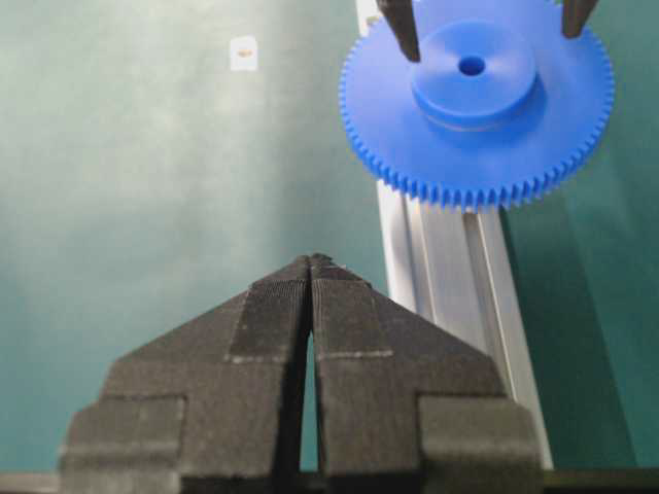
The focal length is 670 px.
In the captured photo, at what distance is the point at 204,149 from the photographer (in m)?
0.411

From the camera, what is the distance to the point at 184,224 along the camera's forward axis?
38.5cm

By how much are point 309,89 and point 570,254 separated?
19.0 cm

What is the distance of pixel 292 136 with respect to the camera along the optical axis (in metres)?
0.410

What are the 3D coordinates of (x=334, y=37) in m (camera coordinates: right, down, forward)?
(0.006, -0.147, 0.448)

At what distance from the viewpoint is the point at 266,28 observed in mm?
459

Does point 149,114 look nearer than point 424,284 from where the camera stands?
No

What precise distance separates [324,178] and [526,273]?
12.6 cm

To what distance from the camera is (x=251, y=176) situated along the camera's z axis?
1.305ft

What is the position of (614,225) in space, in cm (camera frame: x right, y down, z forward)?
(15.5, -1.7, 35.9)

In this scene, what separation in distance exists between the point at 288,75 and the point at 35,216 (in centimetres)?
18.0

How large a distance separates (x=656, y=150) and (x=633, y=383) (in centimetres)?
14.2

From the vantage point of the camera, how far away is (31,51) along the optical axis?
471 millimetres

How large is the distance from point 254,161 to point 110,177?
0.292ft

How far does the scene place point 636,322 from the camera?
33.2 centimetres

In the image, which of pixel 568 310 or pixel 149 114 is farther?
pixel 149 114

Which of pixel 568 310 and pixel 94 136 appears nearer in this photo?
pixel 568 310

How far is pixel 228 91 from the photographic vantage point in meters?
0.434

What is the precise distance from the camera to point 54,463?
32.4 centimetres

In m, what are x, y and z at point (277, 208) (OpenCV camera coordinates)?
(-0.028, -0.028, 0.385)

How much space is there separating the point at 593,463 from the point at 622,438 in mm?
18
